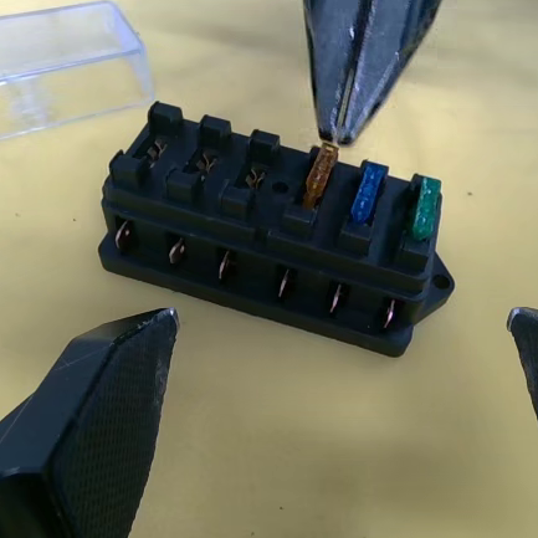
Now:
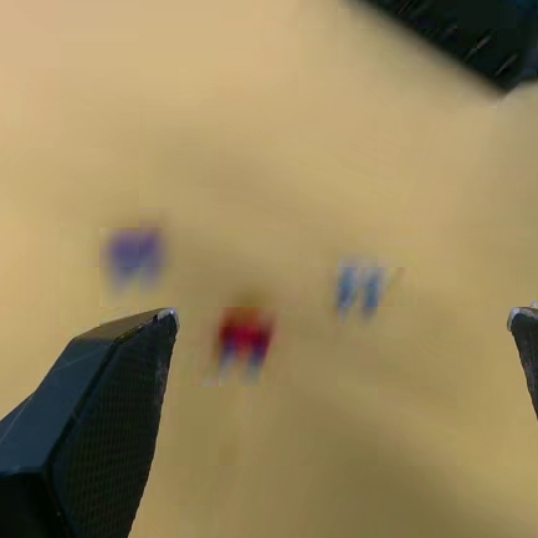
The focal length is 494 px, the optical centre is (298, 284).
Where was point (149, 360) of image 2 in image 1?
on the gripper
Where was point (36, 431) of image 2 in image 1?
on the gripper
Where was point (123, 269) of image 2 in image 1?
out of view
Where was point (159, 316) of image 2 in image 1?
on the gripper
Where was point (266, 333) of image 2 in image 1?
out of view
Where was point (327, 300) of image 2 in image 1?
out of view
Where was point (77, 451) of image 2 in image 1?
on the gripper
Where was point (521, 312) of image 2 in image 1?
on the gripper
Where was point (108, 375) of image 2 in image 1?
on the gripper
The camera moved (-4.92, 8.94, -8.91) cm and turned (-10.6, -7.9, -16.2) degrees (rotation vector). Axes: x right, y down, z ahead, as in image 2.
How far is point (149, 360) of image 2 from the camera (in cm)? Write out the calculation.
In image 1: it moves with the camera, so can't triangulate
Estimated depth ≈ 8.7 cm
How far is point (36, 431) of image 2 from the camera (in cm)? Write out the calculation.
In image 1: it moves with the camera, so can't triangulate
Estimated depth ≈ 5.9 cm
